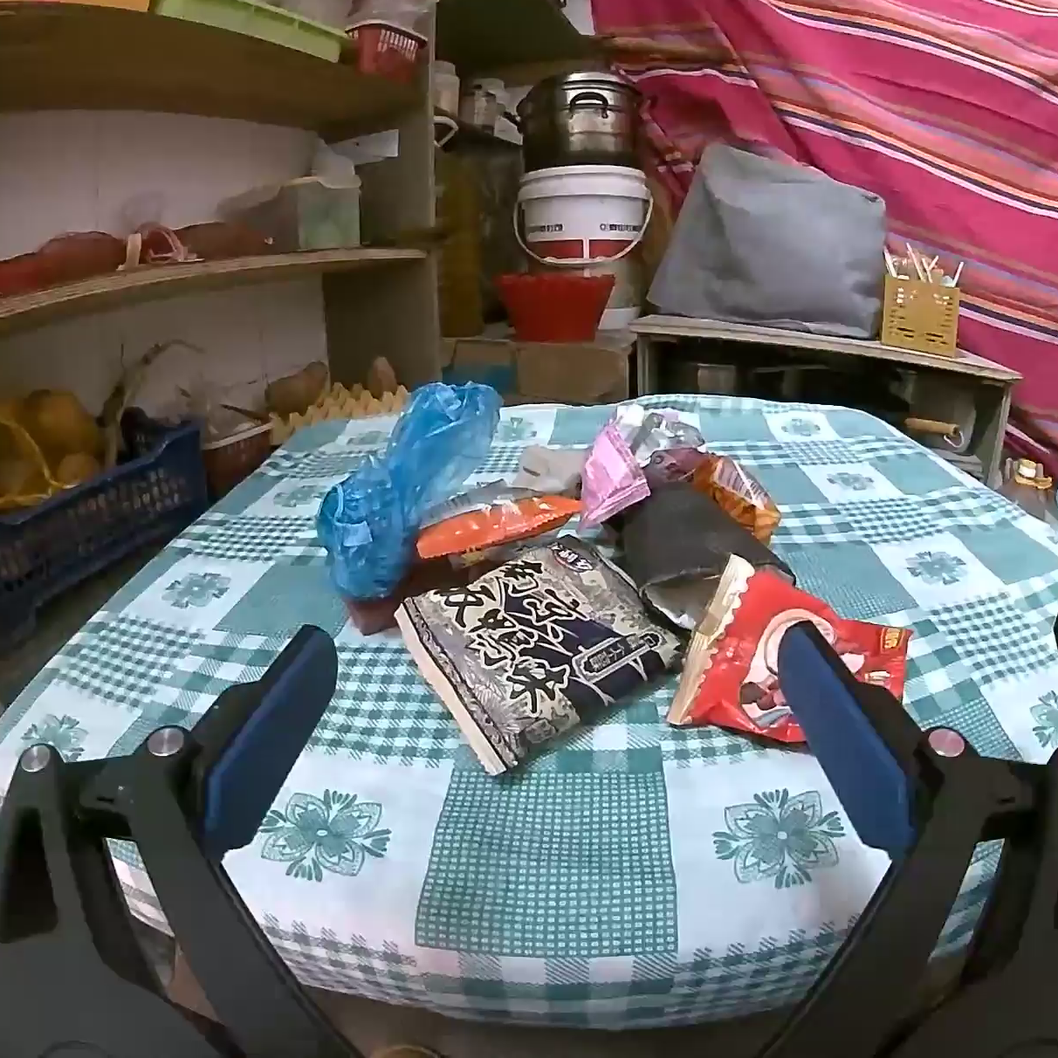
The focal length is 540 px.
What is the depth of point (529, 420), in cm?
58.4
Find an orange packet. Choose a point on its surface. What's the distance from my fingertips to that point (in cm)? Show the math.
Where the fingertips would meet: pixel (554, 618), depth ≈ 13.1 cm
Orange packet: pixel (498, 525), depth ≈ 26.8 cm
Ahead = object depth - fingertip depth = 26.8 - 13.1 = 13.7 cm
Right of the fingertips ≈ -2.8 cm
Down from the fingertips ≈ -1.1 cm
Total distance = sqrt(ahead^2 + right^2 + down^2) = sqrt(13.7^2 + (-2.8)^2 + (-1.1)^2) = 14.0 cm
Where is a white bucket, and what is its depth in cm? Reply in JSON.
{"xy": [580, 212], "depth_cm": 105.0}
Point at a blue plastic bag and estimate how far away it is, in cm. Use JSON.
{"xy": [402, 491], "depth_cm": 25.1}
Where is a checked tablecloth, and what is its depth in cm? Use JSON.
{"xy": [554, 865], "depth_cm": 14.1}
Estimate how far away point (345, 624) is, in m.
0.27
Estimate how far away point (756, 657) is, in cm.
21.4
